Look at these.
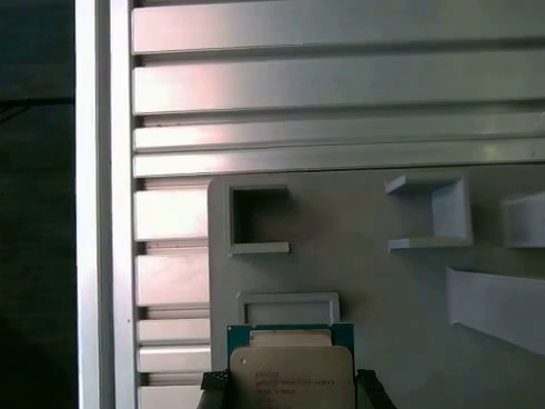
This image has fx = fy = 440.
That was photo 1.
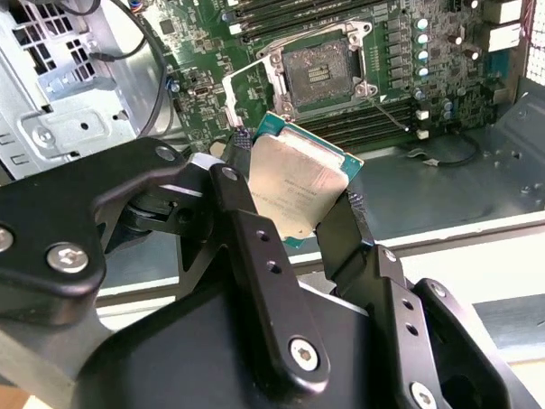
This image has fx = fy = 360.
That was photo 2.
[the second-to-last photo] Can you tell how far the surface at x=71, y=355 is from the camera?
107.0 cm.
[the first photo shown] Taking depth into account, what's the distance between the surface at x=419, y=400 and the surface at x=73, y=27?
124.9 cm.
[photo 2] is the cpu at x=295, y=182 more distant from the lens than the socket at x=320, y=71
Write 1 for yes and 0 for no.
0
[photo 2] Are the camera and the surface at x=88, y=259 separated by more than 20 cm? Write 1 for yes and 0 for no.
0
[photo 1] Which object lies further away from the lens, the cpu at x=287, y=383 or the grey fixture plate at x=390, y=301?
The grey fixture plate.
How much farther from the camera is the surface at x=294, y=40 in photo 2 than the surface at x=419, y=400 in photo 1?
5.4 cm.
